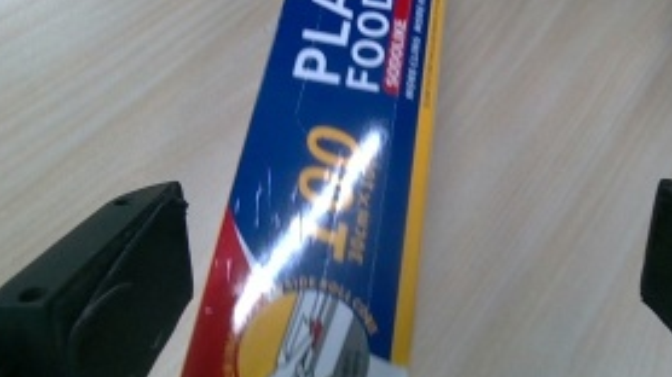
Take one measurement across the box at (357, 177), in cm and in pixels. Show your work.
True size ≈ 5.1 cm
Edge pixels: (236, 163), (426, 185)
Size in the image = sqrt((426 - 236)^2 + (185 - 163)^2) = 191 px
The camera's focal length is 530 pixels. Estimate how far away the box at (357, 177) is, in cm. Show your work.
Distance from the camera = focal length * true size / size in the image = 530 * 5.1 / 191 = 14.2 cm
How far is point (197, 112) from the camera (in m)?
0.20
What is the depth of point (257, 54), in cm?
21.8
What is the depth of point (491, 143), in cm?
21.8
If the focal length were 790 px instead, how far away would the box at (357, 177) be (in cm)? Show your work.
Distance from the camera = focal length * true size / size in the image = 790 * 5.1 / 191 = 21.1 cm
